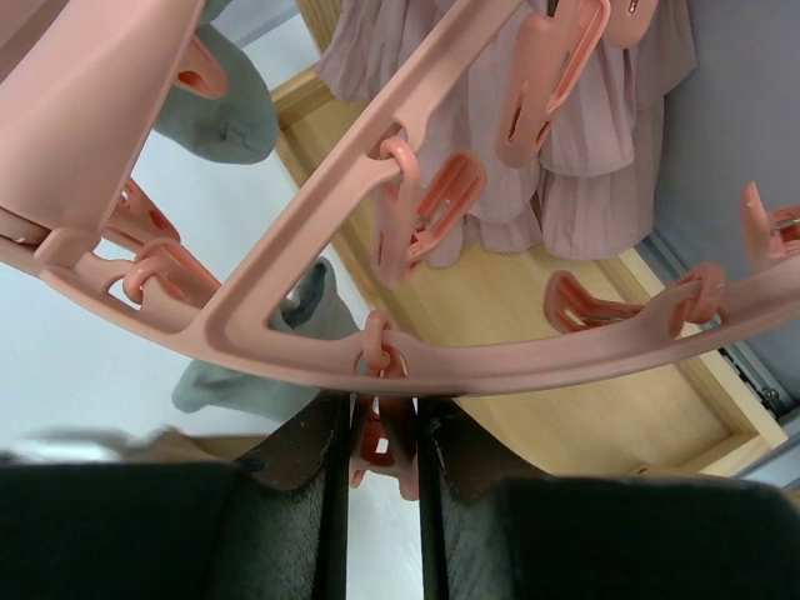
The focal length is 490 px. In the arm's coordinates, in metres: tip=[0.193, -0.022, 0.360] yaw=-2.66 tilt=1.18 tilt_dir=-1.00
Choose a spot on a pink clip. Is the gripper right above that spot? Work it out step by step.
Pink clip: at (373, 454)
Where the gripper would land: (387, 370)
Gap right in the image ≈ 0.002 m
Gap up in the image ≈ -0.025 m
Image right, in the arm's axes = (cos(yaw), sin(yaw)) = (cos(-2.66), sin(-2.66)) = (-0.886, -0.463)
Image up, in the arm's axes = (-sin(yaw), cos(yaw)) = (0.463, -0.886)
Move = gap right × image right + gap up × image up = 0.002 × (-0.886, -0.463) + (-0.025) × (0.463, -0.886) = (-0.013, 0.021) m
Target = tip + move = (0.193, -0.022) + (-0.013, 0.021) = (0.180, -0.001) m
Distance to move = √((-0.013)² + 0.021²) = 0.025 m
Lined up (within 0.02 m)? 0.025 ≥ 0.02, so no
